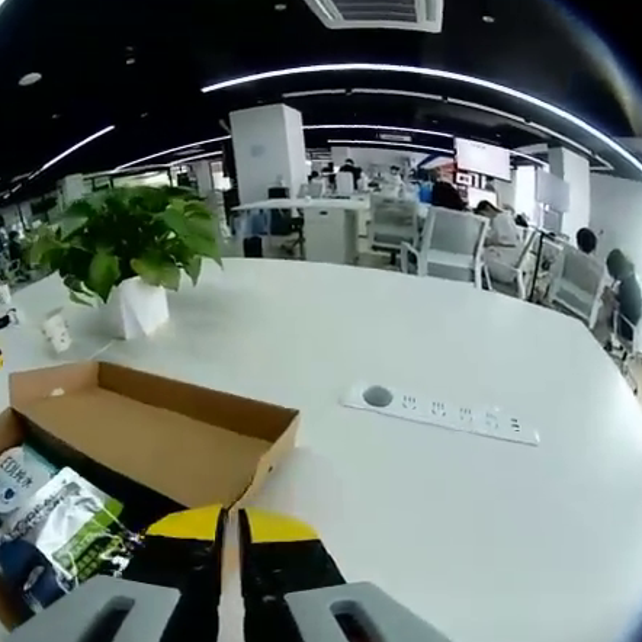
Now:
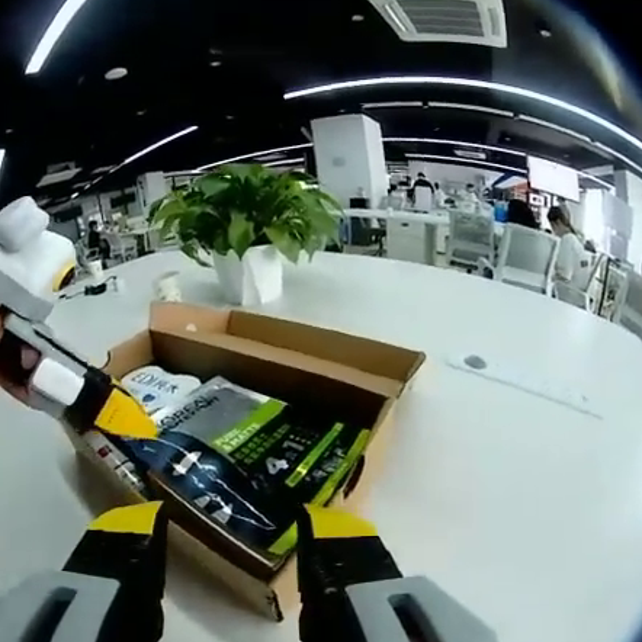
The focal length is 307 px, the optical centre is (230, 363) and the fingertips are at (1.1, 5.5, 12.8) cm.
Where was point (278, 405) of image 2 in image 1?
[116, 508]
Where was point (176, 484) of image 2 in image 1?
[27, 598]
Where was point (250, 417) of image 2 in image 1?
[88, 524]
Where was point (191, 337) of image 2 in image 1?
[52, 411]
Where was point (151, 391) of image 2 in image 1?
[12, 484]
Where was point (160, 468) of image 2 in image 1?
[16, 579]
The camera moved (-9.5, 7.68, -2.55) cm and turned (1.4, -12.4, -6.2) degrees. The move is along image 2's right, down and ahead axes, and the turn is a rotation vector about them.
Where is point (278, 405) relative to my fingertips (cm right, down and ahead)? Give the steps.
In image 1: (116, 508)
Lens distortion: too large to triangulate
Depth by eye ≈ 25.1 cm
Right of the camera = (x - centre x) · depth / focal length = (278 - 230) · 25.1 / 307 = 3.9 cm
Down from the camera = (y - centre y) · depth / focal length = (405 - 363) · 25.1 / 307 = 3.4 cm
From the fingertips = (right, down, depth) - fingertips = (3.9, 3.4, 25.1) - (1.1, 5.5, 12.8) = (2.8, -2.1, 12.3) cm
Is that point where the fingertips would close? no
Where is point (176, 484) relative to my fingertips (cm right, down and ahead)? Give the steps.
In image 1: (27, 598)
Lens distortion: too large to triangulate
Depth by eye ≈ 18.3 cm
Right of the camera ≈ -3.5 cm
Down from the camera ≈ 7.7 cm
From the fingertips = (right, down, depth) - fingertips = (-3.5, 7.7, 18.3) - (1.1, 5.5, 12.8) = (-4.6, 2.2, 5.5) cm
Is that point where the fingertips would close? no
